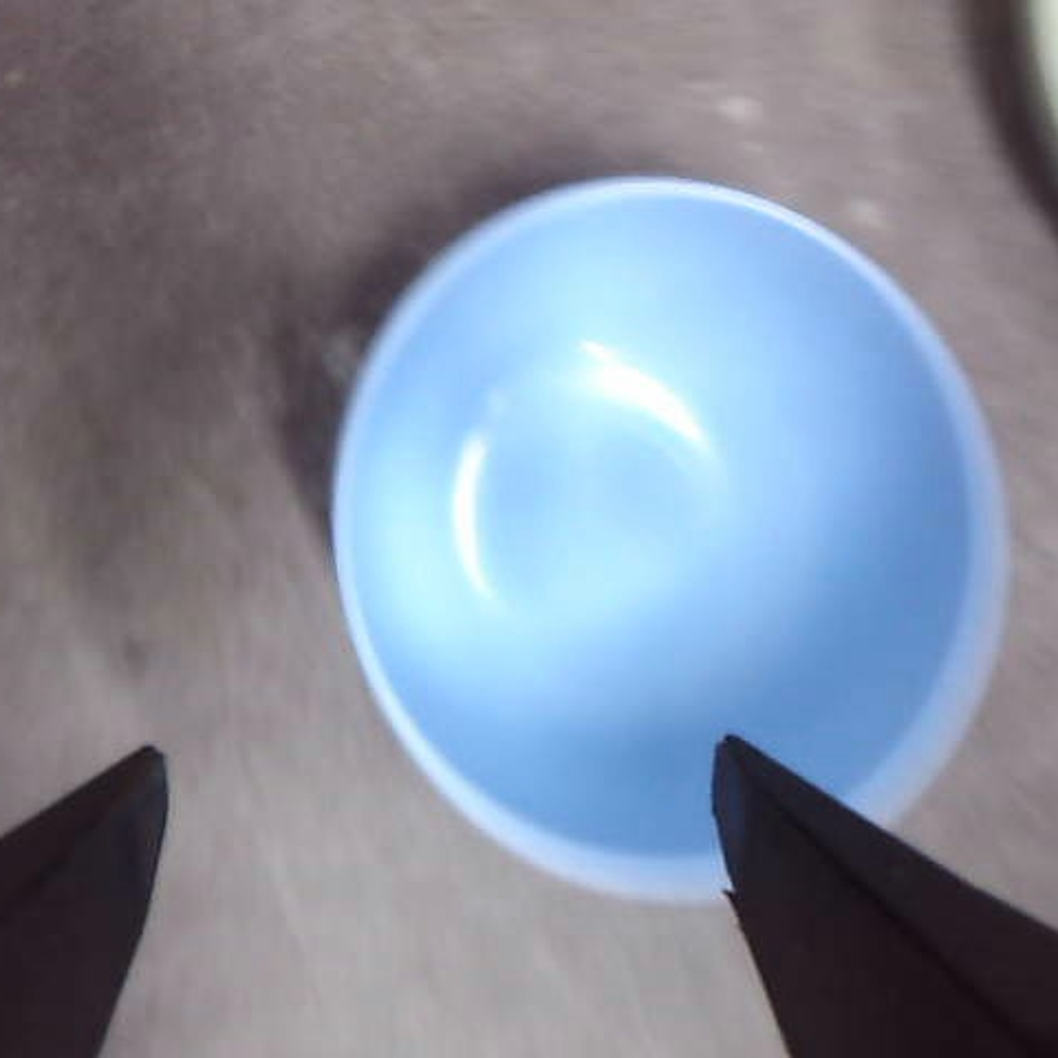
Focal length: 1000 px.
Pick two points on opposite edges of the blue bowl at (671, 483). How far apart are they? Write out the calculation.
Physical size ~ 13.9 cm
Opposite edges: (361, 664), (969, 392)
Size in pixels = sqrt((969 - 361)**2 + (664 - 392)**2) = 666 px
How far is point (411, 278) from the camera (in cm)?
25.0
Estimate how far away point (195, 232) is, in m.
0.242
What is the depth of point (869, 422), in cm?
22.5
